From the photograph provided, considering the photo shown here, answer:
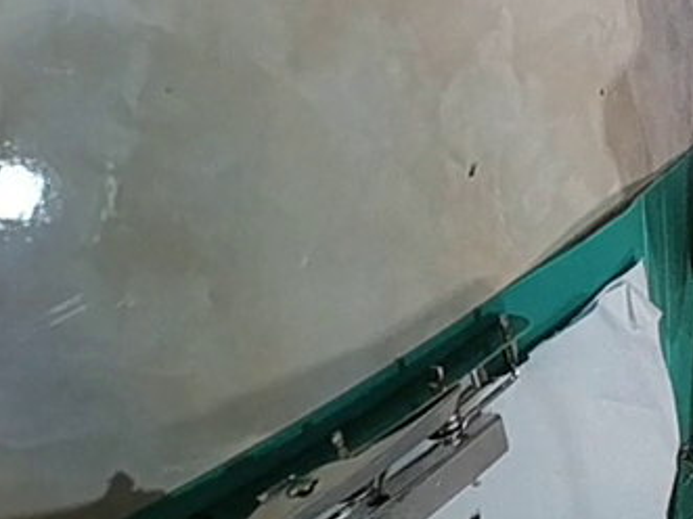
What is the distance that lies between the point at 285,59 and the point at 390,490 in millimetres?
82

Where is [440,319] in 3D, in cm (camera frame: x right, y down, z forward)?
(1.9, 1.2, 14.3)

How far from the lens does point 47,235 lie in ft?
0.288

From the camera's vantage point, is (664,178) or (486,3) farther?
(664,178)

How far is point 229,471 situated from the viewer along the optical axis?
112 millimetres

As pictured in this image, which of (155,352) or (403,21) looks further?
(403,21)

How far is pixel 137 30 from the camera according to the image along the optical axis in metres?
0.093

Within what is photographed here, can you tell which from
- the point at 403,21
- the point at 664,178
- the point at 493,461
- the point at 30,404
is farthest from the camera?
the point at 664,178

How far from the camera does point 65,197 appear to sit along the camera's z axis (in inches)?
3.50

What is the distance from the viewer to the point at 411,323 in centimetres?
13.7

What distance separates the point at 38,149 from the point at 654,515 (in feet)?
0.773

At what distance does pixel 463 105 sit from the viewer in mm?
142

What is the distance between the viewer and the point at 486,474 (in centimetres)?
15.5

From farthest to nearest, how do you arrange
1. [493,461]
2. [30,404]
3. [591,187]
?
[591,187], [493,461], [30,404]

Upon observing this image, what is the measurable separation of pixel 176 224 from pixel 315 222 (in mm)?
26

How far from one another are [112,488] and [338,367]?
45 mm

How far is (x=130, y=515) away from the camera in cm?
10.1

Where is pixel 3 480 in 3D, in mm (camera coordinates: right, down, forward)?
(-46, 31, 86)

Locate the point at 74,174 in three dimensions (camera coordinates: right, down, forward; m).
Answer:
(-0.036, -0.011, 0.089)

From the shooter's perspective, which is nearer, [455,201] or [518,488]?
[455,201]

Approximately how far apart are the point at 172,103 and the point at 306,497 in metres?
0.070

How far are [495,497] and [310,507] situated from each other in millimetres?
56

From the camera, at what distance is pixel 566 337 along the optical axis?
0.561 feet
